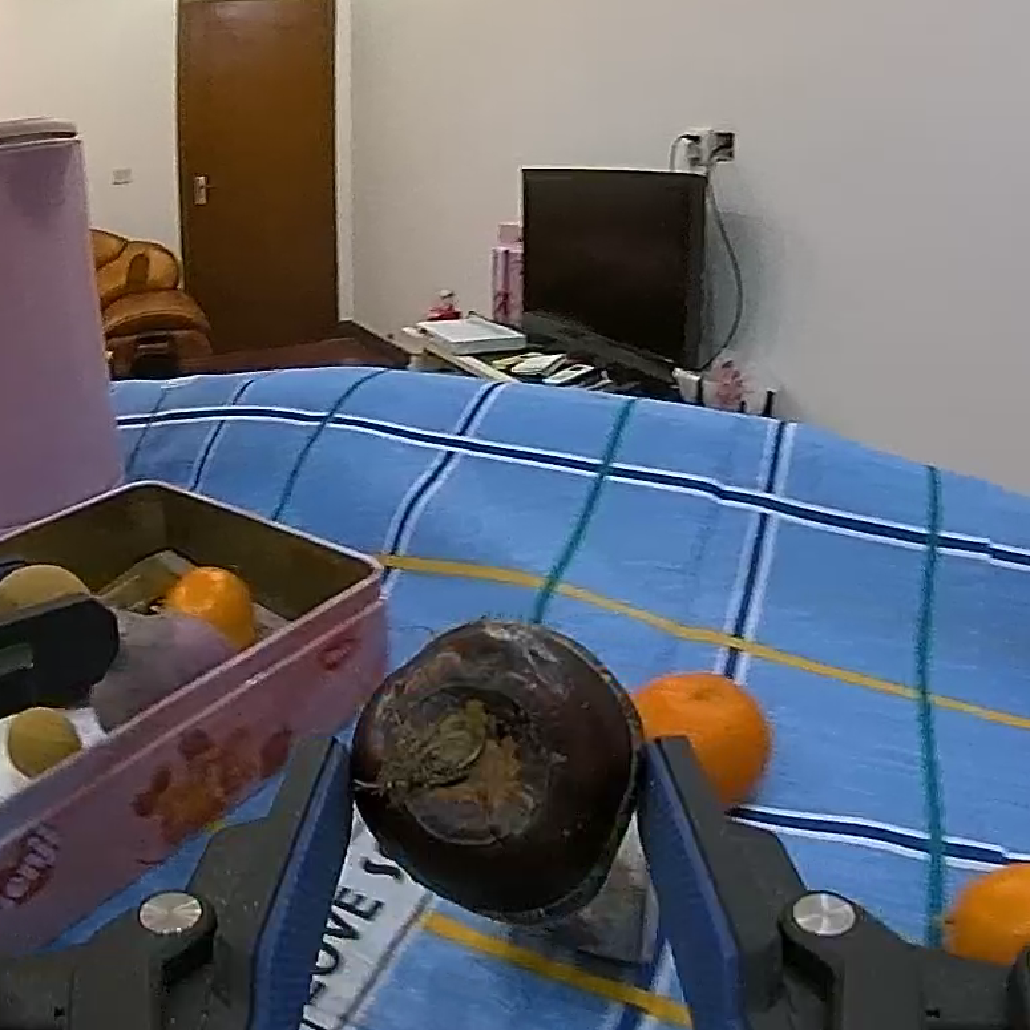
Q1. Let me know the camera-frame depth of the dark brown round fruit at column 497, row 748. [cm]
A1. 11.1 cm from the camera.

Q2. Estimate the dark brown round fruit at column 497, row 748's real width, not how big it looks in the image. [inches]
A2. Looks like 1.7 in.

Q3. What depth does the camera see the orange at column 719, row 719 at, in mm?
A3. It's about 227 mm away.

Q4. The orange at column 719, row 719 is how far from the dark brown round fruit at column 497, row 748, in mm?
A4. approx 135 mm

